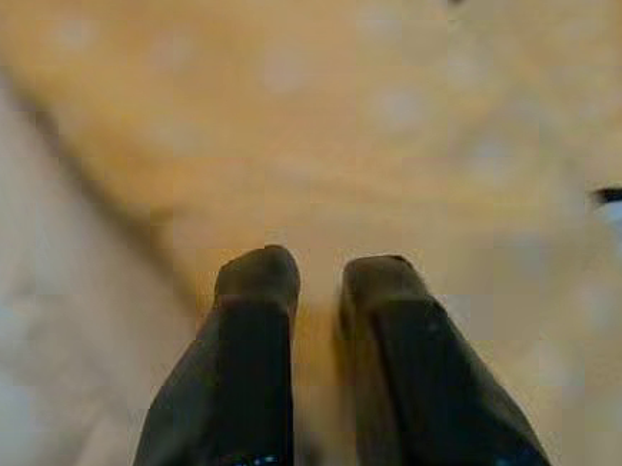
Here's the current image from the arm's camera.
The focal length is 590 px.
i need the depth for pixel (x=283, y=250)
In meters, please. Around 0.102 m.
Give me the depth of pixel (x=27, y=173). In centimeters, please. It's roughly 15.4 cm from the lens.
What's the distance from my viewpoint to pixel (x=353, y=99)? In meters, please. It's 0.158 m away.
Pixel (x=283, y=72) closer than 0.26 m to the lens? yes
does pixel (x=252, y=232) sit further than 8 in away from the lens no
